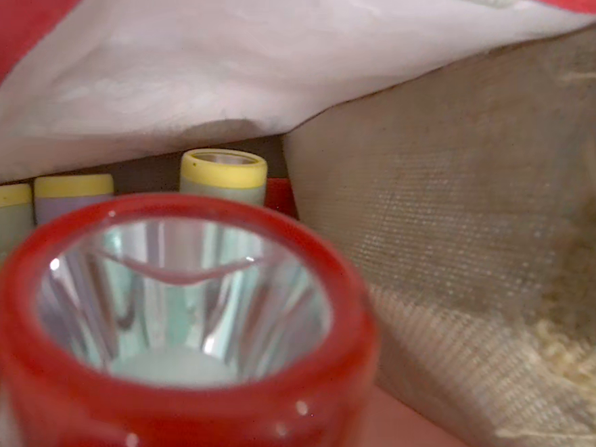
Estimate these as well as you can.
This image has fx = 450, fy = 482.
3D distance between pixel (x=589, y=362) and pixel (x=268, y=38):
105 millimeters
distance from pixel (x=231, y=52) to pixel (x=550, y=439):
134 millimeters
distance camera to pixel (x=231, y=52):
147 millimeters
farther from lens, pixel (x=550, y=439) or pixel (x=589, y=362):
pixel (x=550, y=439)
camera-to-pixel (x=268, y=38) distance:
134 millimeters
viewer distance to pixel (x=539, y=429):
149 millimeters
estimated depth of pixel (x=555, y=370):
133 millimeters
